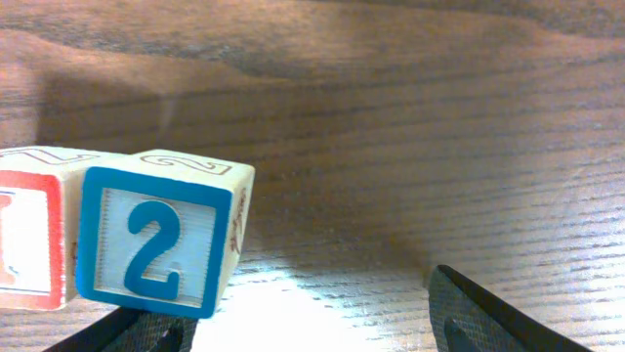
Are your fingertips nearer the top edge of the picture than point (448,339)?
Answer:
Yep
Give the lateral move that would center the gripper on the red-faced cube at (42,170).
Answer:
0.052 m to the left
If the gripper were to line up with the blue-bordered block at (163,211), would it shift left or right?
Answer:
Left
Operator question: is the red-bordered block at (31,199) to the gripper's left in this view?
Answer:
Yep
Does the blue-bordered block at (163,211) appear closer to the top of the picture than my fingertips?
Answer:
Yep
